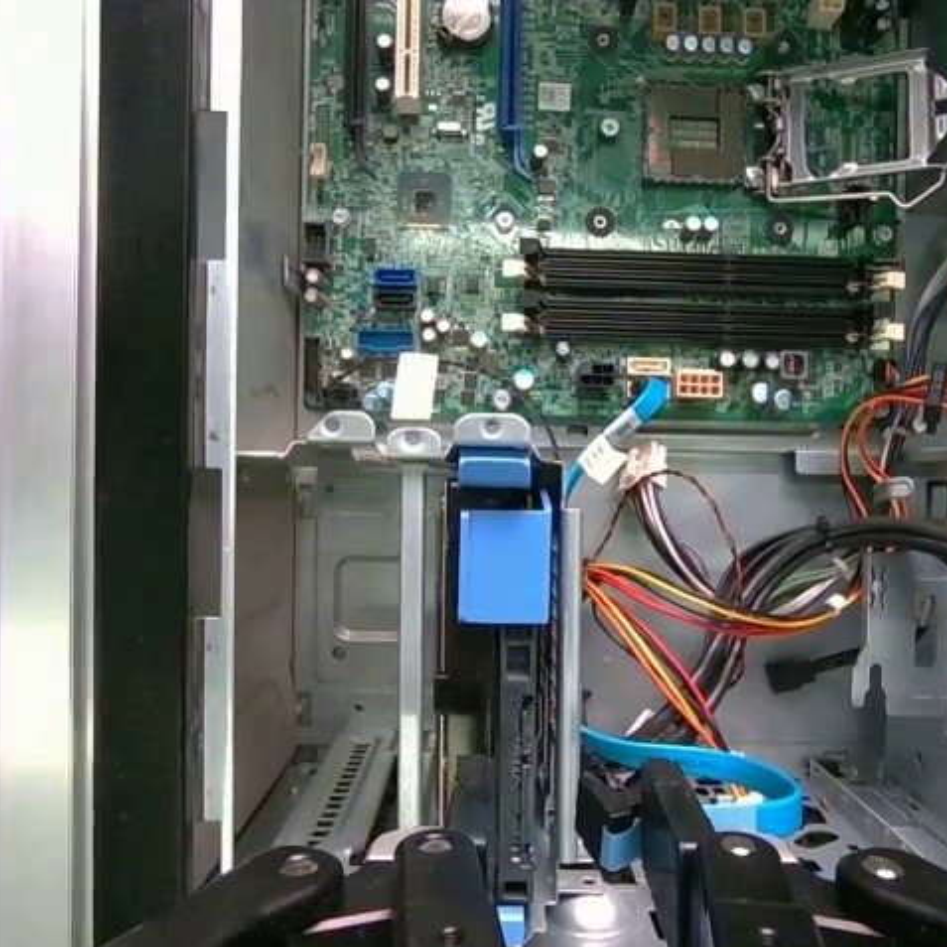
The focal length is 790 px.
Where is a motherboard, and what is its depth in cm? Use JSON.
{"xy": [539, 209], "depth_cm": 31.8}
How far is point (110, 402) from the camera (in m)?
0.159
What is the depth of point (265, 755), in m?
0.261
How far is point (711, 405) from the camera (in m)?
0.322
